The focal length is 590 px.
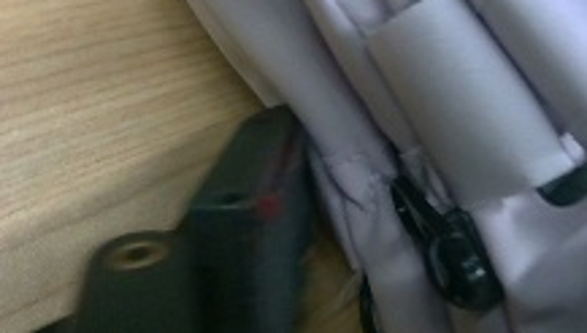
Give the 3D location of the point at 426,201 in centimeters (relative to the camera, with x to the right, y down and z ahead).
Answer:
(1.8, 0.5, 8.0)

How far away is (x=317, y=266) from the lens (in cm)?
10.9

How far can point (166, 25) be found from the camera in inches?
4.68

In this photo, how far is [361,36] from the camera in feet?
0.264

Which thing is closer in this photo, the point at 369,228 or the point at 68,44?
the point at 369,228

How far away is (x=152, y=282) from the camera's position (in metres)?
0.065

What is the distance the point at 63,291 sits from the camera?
99mm

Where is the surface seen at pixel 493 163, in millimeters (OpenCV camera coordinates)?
(25, 0, 71)

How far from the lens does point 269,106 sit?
0.329 ft

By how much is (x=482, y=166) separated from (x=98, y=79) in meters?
0.072

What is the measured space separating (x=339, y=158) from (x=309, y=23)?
0.021 metres

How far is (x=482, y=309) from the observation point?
0.247 feet

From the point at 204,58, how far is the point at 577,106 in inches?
2.91

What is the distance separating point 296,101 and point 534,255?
0.041 meters

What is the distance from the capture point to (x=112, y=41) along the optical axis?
4.52 inches

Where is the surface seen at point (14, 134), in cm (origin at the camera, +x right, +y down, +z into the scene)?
(-4.5, -0.6, 10.5)

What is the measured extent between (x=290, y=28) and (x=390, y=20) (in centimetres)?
1.7

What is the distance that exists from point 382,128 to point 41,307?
0.192 ft

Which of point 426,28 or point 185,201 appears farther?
point 185,201

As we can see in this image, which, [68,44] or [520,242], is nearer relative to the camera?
[520,242]

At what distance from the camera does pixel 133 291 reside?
6.5cm
